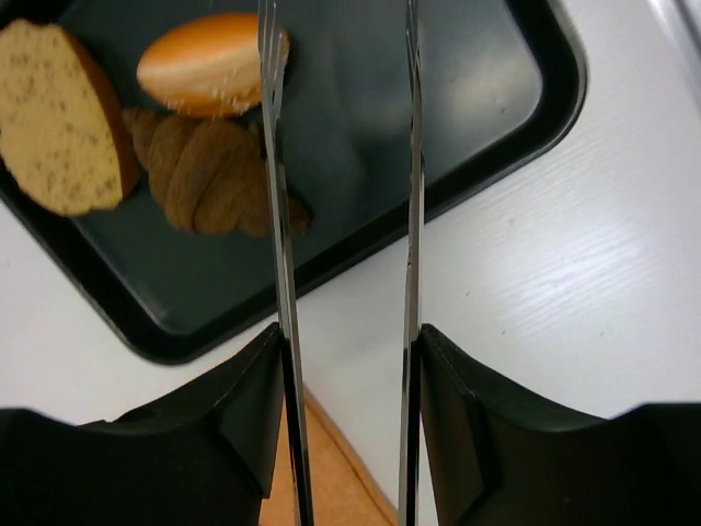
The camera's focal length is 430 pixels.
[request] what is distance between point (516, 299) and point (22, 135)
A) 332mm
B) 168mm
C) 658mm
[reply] A
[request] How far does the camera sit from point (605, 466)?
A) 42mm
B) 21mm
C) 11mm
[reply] A
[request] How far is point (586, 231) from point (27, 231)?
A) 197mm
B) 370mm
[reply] B
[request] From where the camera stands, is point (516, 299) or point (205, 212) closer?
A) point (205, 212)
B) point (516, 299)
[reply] A
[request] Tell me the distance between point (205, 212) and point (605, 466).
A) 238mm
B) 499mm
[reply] A
